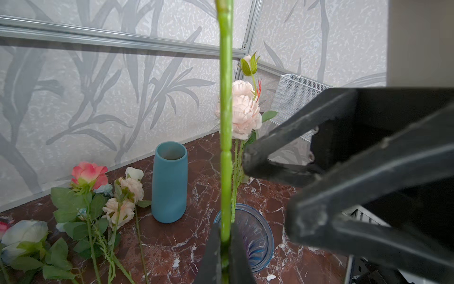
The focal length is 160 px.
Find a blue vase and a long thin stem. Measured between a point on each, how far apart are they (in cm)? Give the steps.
Blue vase: pixel (169, 189), depth ~ 38.9 cm
Long thin stem: pixel (137, 228), depth ~ 42.6 cm
Gap in the image plane ~ 14.5 cm
Depth gap = 42.6 - 38.9 = 3.7 cm
Distance = sqrt(gap in the image plane**2 + depth gap**2) = sqrt(14.5**2 + 3.7**2) = 15.0 cm
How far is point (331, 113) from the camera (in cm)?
9.6
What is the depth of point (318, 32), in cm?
59.3
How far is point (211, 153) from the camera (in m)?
0.741
